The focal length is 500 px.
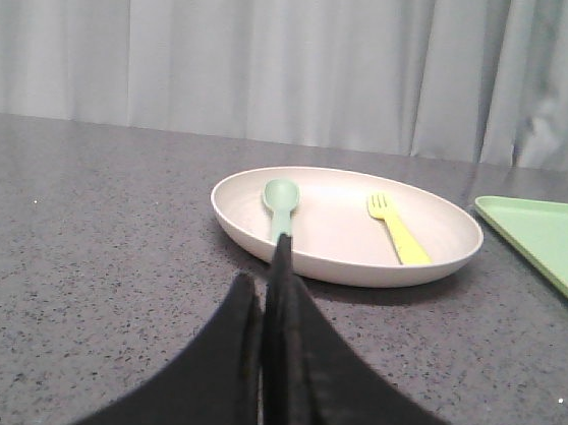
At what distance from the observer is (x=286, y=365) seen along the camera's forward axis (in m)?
0.09

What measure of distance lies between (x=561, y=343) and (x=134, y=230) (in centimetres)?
31.5

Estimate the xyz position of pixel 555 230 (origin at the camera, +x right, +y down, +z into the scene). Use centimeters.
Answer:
(27.4, 1.8, 51.6)

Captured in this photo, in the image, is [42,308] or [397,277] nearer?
[42,308]

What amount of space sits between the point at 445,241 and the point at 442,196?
0.18m

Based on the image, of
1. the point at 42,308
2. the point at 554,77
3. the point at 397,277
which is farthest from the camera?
the point at 554,77

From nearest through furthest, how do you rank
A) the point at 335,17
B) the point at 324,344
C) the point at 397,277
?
the point at 324,344 < the point at 397,277 < the point at 335,17

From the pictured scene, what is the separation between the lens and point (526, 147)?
31.23 inches

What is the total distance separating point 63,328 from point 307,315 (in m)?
0.22

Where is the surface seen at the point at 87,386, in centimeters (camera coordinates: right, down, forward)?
(-9.3, 8.2, 23.7)

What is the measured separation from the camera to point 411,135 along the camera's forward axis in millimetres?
772

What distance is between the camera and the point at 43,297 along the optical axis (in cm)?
30.2

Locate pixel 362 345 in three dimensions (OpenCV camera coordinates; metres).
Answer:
(0.046, 0.077, 0.295)

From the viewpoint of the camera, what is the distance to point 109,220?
16.63 inches

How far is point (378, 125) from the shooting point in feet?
2.51

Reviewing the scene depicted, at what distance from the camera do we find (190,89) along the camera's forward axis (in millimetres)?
733

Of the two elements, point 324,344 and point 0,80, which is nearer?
point 324,344

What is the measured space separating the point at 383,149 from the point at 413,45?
0.521 ft

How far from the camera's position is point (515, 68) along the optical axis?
735 millimetres

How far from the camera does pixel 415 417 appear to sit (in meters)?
0.07

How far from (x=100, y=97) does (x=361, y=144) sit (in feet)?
1.32

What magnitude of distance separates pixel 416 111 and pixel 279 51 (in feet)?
0.74
